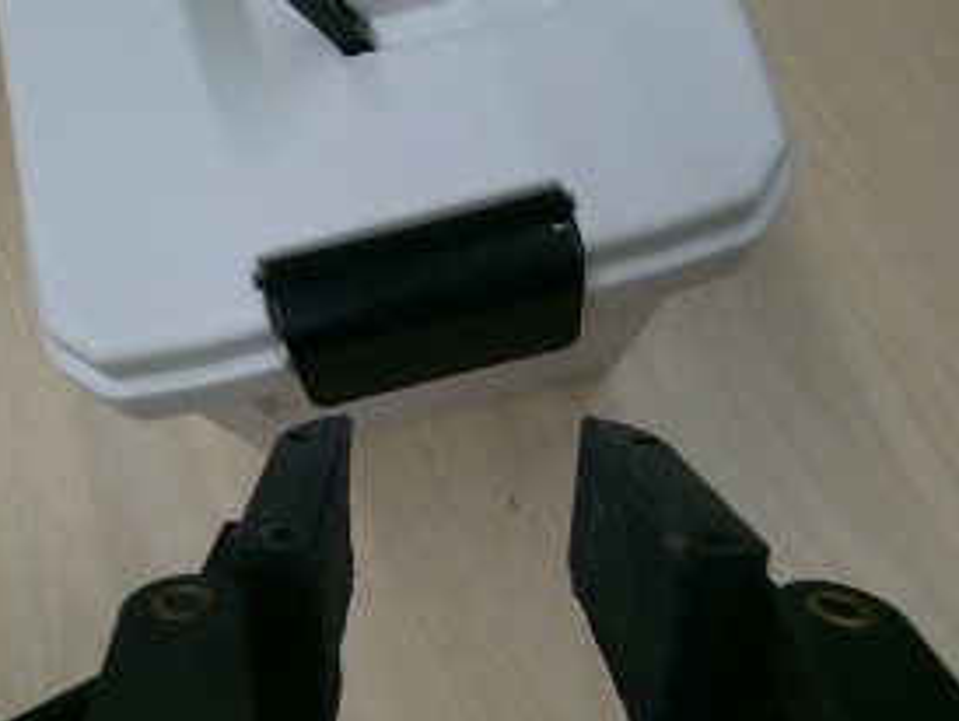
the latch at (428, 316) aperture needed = 0.036 m
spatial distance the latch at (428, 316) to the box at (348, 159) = 0.040 m
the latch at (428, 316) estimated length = 0.067 m
